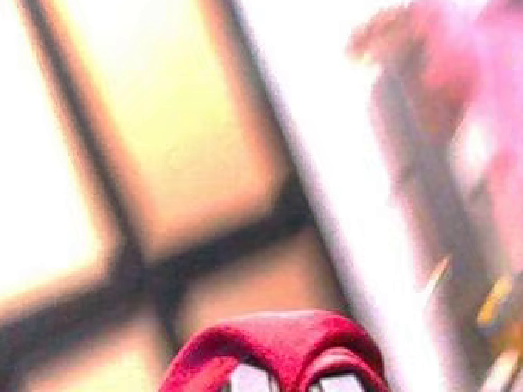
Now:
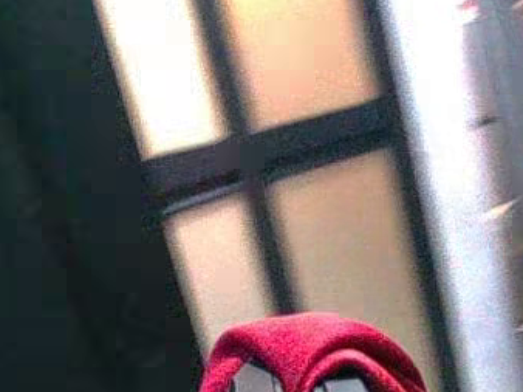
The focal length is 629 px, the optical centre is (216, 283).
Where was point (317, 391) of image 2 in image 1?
on the gripper
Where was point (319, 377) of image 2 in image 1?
on the gripper
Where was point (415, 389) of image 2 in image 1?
on the gripper
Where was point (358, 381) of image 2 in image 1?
on the gripper
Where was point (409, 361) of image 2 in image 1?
on the gripper
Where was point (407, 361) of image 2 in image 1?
on the gripper
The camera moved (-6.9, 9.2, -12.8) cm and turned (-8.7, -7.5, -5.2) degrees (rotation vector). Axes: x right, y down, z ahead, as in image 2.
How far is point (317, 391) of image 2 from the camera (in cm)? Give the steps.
Match in image 1: it moves with the camera, so can't triangulate
Depth by eye ≈ 8.7 cm
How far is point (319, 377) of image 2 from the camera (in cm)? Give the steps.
Match in image 1: it moves with the camera, so can't triangulate
Depth by eye ≈ 8.8 cm
